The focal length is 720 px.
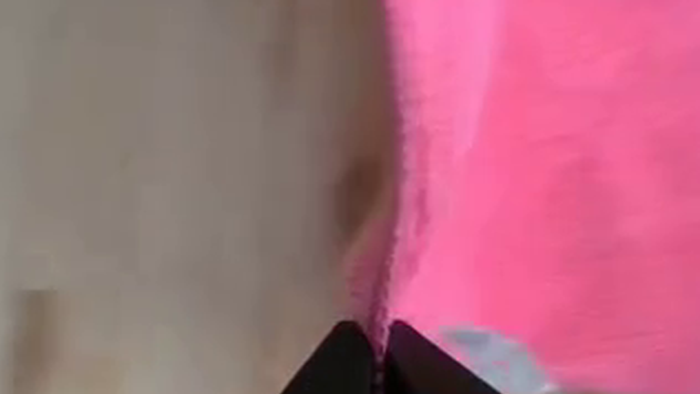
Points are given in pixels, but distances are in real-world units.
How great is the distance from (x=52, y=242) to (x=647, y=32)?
0.720ft

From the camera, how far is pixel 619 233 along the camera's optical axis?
0.804ft

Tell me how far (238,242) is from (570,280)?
0.11 meters

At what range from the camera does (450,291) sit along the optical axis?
9.26 inches

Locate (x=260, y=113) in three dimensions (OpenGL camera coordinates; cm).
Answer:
(-3.2, 2.9, -25.1)

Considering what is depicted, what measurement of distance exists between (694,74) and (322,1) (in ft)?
0.44

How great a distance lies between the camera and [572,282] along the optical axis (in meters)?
0.24

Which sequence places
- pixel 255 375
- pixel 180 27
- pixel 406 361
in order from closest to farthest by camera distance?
1. pixel 406 361
2. pixel 255 375
3. pixel 180 27

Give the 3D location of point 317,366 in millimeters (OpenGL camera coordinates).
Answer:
(-4, -21, -86)

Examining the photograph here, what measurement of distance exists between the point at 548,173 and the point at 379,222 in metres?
0.06

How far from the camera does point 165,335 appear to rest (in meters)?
0.23

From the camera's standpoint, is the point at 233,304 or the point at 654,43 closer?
the point at 233,304

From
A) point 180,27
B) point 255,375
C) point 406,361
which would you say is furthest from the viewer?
point 180,27

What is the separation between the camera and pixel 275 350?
0.765ft

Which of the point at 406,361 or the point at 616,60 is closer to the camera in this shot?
the point at 406,361

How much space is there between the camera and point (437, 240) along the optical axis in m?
0.24

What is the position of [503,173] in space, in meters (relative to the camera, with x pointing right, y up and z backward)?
(0.052, 0.008, -0.246)

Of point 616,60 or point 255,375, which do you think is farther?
point 616,60

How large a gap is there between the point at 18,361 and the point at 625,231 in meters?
0.21

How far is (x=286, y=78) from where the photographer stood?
0.835 ft

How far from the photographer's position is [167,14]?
0.841ft

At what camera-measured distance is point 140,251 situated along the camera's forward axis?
0.777 feet

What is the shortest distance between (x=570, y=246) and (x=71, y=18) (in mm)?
191
